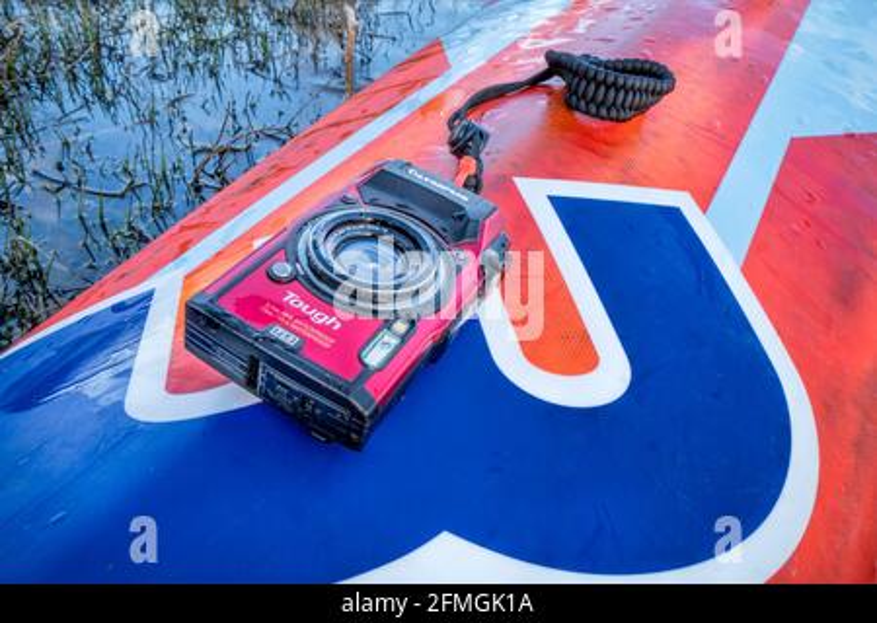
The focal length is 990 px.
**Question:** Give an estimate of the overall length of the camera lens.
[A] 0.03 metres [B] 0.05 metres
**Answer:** [B]

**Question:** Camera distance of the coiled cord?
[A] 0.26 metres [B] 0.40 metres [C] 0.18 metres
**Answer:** [B]

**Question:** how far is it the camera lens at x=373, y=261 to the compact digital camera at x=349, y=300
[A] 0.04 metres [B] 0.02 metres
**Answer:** [B]

